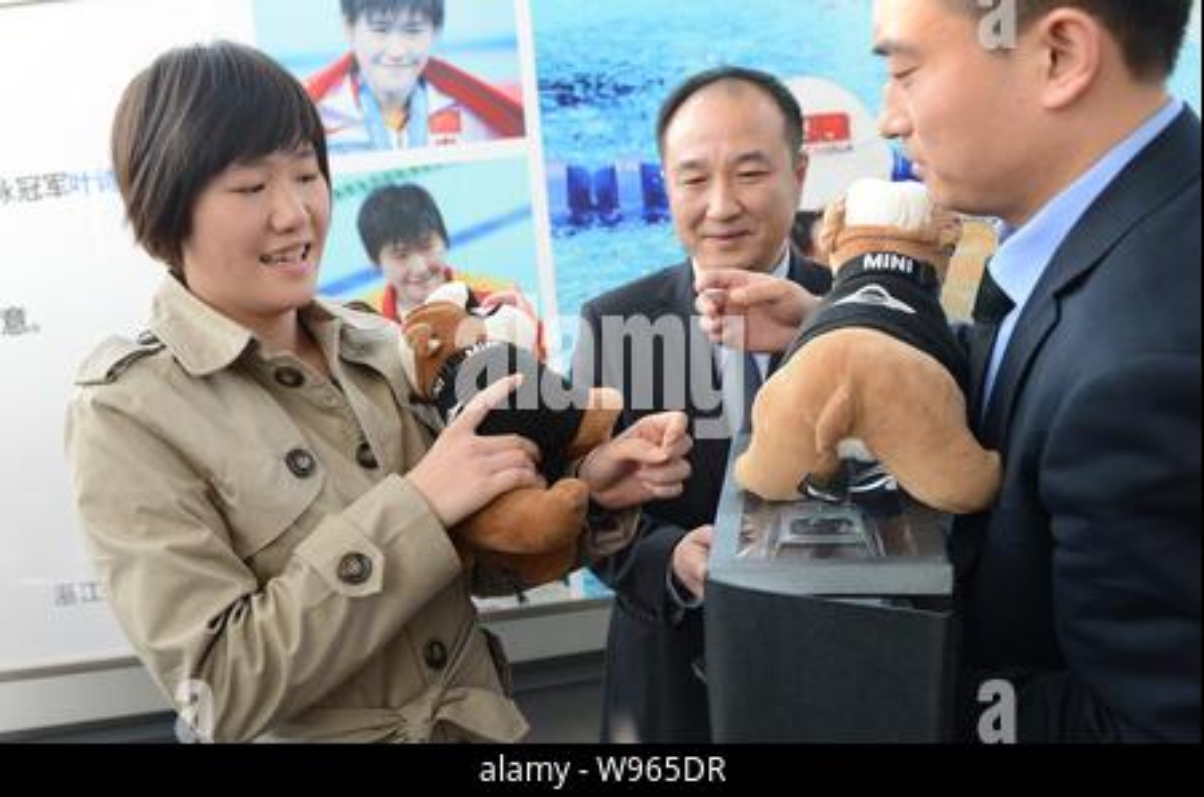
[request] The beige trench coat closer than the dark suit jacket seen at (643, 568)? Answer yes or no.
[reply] yes
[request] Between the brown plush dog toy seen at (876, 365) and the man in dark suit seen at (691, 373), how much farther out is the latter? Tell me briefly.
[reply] Close to 0.54 meters.
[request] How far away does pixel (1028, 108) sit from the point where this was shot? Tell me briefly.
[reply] Maybe 1.36 meters.
